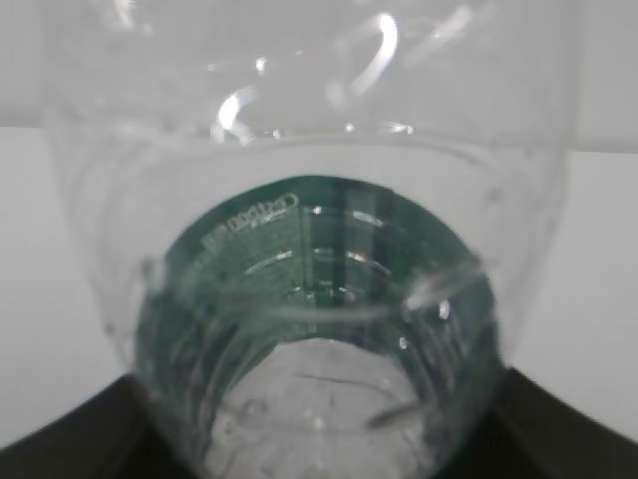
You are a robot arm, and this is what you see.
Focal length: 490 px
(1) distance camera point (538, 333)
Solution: Estimated at 22.8 cm.
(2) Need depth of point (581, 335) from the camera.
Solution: I'd say 22.8 cm.
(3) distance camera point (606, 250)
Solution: Point (606, 250) sits about 27.5 cm away.
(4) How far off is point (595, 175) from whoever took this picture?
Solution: Point (595, 175) sits about 33.6 cm away.
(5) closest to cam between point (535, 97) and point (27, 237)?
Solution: Point (27, 237) sits closer.
